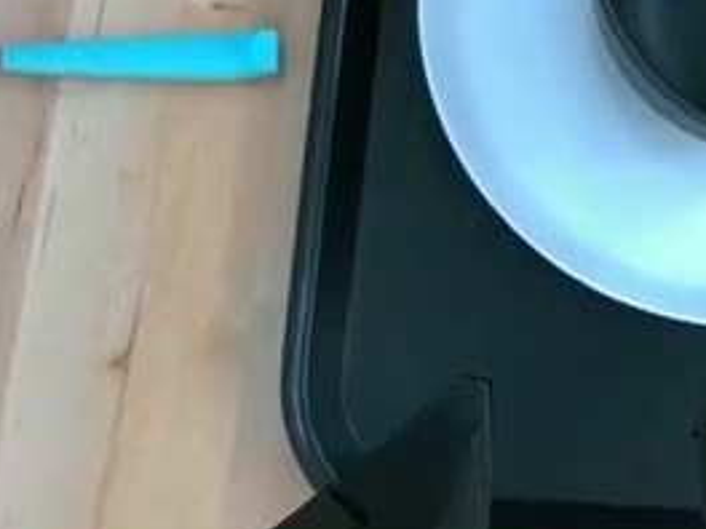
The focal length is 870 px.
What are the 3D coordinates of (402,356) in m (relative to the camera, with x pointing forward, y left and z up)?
(0.361, -0.022, -0.038)

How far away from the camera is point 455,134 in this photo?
13.75 inches

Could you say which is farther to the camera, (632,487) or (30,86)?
(30,86)

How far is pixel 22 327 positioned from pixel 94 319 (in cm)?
2.8

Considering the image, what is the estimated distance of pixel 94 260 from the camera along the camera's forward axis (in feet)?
1.25

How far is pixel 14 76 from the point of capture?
39.6 cm

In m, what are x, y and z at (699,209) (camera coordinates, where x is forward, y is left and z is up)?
(0.351, -0.147, 0.024)

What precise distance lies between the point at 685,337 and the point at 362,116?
6.52 inches

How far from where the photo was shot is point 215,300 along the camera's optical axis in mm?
375

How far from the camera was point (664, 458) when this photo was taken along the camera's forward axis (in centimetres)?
34.4

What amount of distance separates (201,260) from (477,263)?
11.3cm

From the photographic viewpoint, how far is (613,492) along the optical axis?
1.129 feet

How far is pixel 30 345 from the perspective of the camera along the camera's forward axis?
37.9cm

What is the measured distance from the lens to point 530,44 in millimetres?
366

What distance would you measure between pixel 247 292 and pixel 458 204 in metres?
0.09

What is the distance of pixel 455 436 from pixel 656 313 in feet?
0.89

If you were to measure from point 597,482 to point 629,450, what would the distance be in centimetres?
1.9

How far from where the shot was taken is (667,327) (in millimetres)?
351

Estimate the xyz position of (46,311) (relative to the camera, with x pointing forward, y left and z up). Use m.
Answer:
(0.381, 0.120, -0.019)
